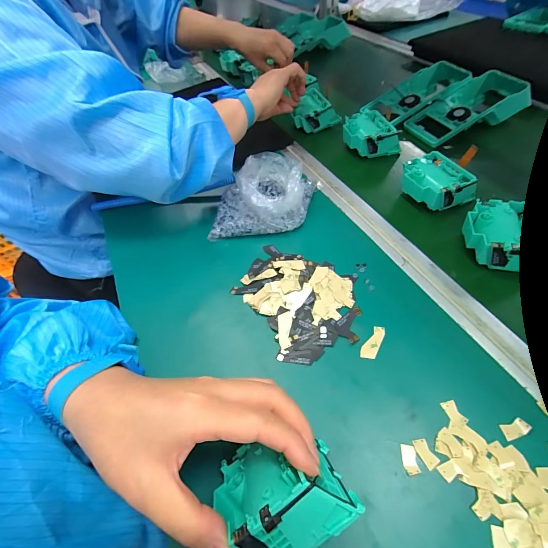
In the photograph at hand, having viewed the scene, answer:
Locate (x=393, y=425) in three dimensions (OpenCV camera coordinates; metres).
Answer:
(0.098, 0.124, 0.250)

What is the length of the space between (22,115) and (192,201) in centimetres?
20.7

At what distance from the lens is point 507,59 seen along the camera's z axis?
670 millimetres

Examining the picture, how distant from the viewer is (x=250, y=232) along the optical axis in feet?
1.30

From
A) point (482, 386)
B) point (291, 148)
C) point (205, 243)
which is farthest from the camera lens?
point (291, 148)

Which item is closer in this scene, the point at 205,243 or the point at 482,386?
the point at 482,386

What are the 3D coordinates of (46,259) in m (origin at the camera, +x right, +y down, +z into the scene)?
(-0.392, -0.026, 0.527)

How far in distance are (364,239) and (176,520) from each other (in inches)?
12.60

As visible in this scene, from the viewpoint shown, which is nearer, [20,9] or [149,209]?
[20,9]

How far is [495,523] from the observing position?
0.681 ft

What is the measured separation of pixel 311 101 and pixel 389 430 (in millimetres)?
540

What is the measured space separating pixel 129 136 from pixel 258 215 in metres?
0.17

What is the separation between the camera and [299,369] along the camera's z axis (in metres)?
0.29

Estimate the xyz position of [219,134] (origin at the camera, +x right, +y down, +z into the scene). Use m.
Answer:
(-0.063, -0.160, 0.350)

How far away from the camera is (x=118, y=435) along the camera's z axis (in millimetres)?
179

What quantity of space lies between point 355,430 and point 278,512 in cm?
10.8

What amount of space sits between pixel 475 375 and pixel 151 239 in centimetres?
39.8

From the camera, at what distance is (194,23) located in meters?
0.61

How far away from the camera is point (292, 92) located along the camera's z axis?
0.53 metres

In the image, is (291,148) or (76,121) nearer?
(76,121)

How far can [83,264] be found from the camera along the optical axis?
0.54 metres

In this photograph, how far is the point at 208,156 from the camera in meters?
0.35

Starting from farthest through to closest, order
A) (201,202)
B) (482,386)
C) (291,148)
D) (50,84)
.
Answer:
(291,148)
(201,202)
(50,84)
(482,386)
